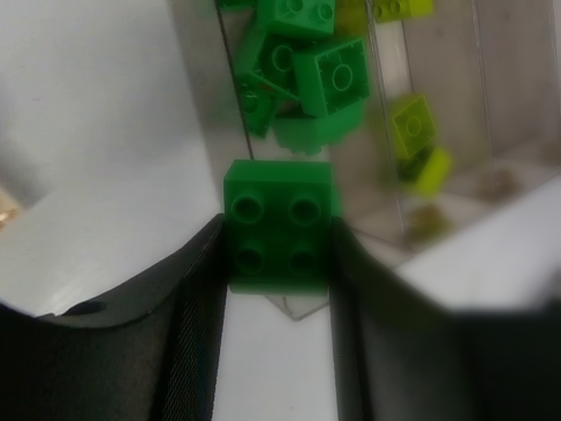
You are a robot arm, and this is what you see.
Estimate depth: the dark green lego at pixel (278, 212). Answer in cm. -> 12.3
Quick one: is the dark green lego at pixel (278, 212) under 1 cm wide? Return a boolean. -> False
